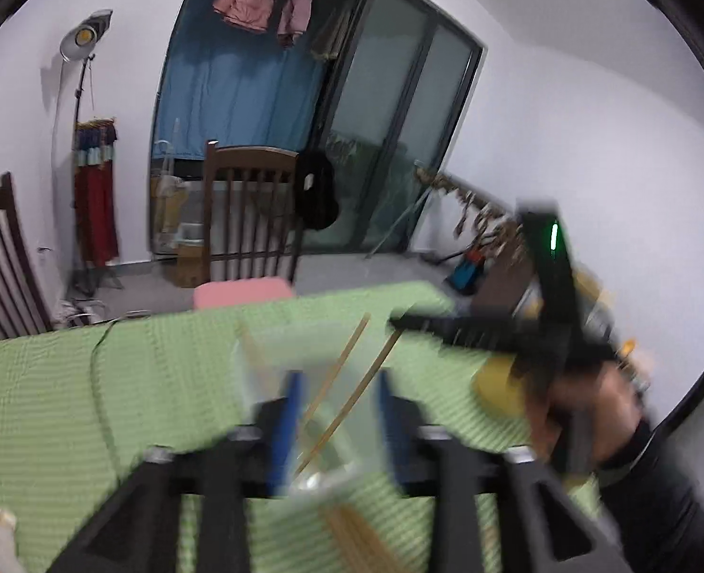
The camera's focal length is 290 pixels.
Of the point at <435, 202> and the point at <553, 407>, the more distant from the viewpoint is the point at <435, 202>.
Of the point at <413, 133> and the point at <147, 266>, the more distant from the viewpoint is the point at <413, 133>.
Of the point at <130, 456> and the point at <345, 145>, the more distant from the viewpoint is the point at <345, 145>.
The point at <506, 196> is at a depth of 2.3 m.
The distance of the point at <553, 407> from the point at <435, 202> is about 2.8 m.
